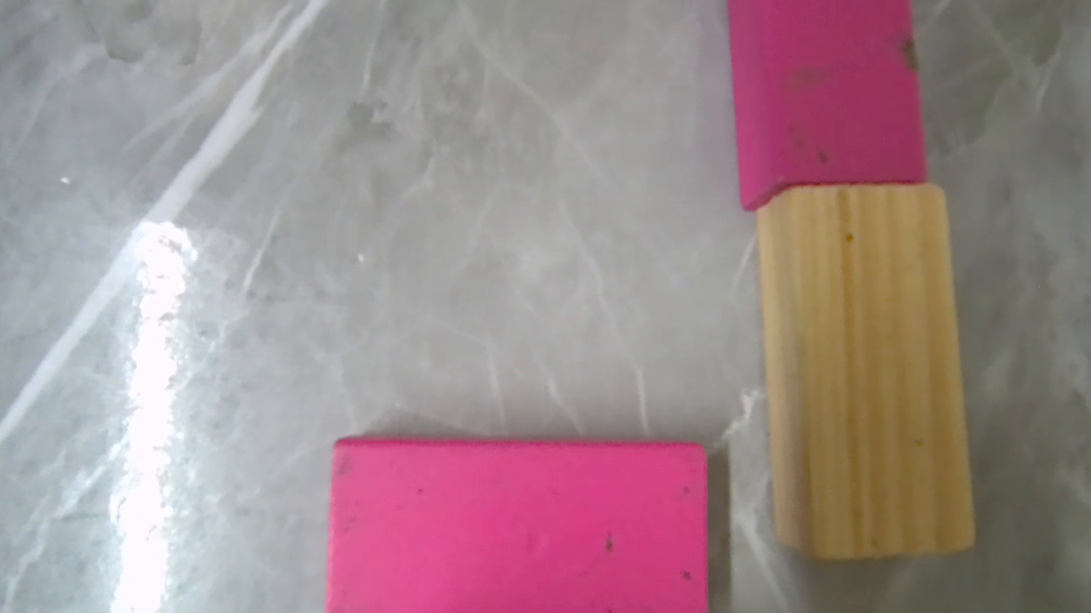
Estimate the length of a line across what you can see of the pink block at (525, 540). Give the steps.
Real span: about 5.9 cm
Edge pixels: (330, 540), (705, 540)
Span in the image = 705 - 330 = 375 px
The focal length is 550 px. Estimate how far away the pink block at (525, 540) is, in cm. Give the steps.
Depth = focal length * real span / span in the image = 550 * 5.9 / 375 = 8.7 cm
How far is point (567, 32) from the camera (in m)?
0.111
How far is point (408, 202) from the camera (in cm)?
10.5
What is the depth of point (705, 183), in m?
0.110
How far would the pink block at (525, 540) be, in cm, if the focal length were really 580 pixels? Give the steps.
Depth = focal length * real span / span in the image = 580 * 5.9 / 375 = 9.1 cm
